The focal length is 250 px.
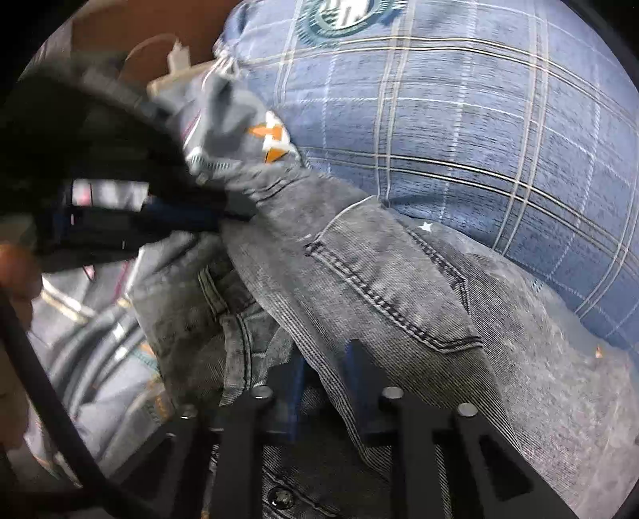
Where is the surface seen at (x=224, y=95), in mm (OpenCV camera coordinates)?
(-141, -263, 254)

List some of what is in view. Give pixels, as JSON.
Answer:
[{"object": "white charger", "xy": [176, 60]}]

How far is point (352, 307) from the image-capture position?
12.6 cm

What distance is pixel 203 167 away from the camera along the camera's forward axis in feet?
0.74

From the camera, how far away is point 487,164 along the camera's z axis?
17.8cm

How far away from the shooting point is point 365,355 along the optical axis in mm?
99

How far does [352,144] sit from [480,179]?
147 mm

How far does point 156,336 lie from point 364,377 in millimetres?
156

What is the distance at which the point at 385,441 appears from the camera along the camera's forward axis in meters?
0.07

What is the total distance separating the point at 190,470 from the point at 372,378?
7.1 cm

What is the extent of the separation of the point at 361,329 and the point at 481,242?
196 mm

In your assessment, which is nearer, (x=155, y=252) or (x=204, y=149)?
(x=155, y=252)

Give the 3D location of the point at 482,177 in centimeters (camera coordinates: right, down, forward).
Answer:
(15.5, -10.1, 18.7)

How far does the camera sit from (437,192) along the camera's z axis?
0.22 m

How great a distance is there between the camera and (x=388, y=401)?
0.233ft

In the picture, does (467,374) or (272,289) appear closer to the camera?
(467,374)

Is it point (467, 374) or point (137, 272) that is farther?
point (137, 272)

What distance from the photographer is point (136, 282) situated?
0.18 meters
